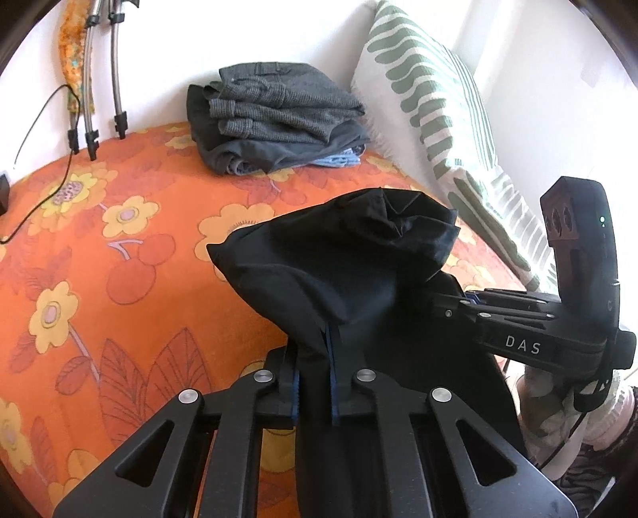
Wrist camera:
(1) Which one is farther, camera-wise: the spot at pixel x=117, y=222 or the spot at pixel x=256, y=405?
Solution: the spot at pixel x=117, y=222
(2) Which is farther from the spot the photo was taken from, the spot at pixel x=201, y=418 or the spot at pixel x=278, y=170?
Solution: the spot at pixel x=278, y=170
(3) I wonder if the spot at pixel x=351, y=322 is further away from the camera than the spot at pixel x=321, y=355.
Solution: yes
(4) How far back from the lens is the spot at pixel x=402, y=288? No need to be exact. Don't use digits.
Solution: six inches
